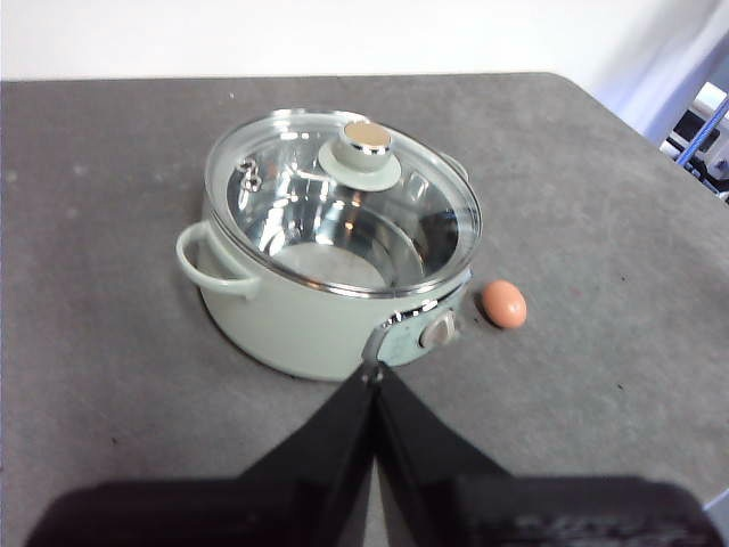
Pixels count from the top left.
Locate the pot with one point.
(x=308, y=308)
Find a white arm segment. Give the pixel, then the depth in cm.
Not in the image.
What is the true 3D distance from the surface at (x=123, y=158) to the surface at (x=7, y=512) (cm)? Number only.
39.7
Let me know the depth of the surface at (x=201, y=391). [cm] Number only.
43.1
